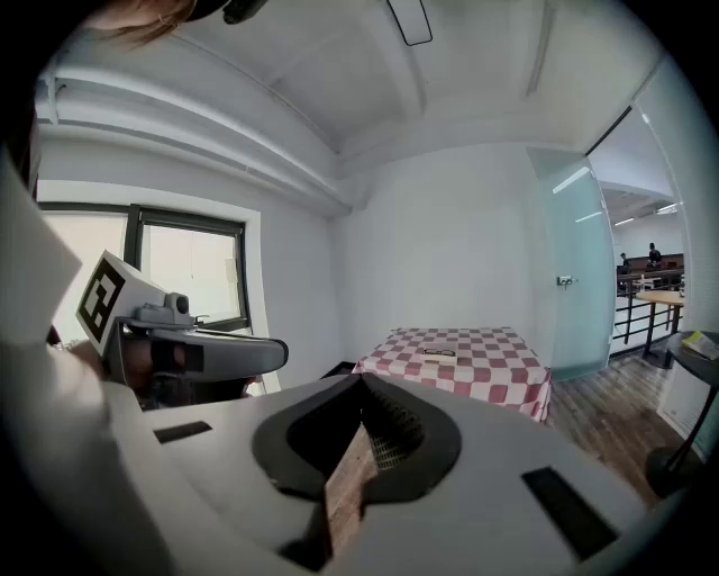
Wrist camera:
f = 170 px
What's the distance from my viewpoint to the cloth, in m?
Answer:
0.70
